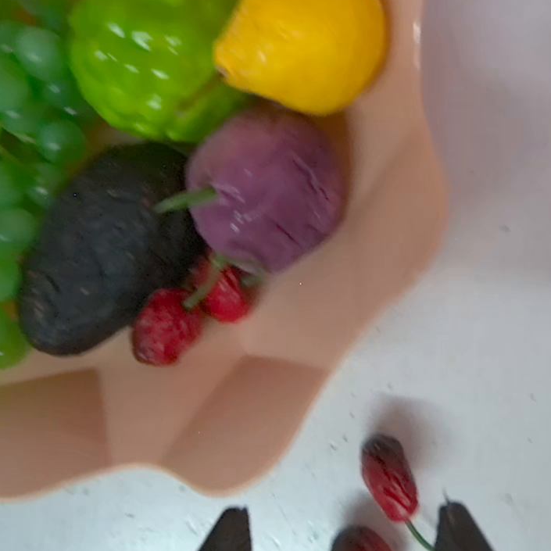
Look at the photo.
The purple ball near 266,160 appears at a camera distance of 18.0 cm.
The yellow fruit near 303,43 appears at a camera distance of 16.8 cm.
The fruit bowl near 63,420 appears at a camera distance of 20.1 cm.
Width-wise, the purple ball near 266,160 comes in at 5.6 cm.
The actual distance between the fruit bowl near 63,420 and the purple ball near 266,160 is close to 12.3 cm.
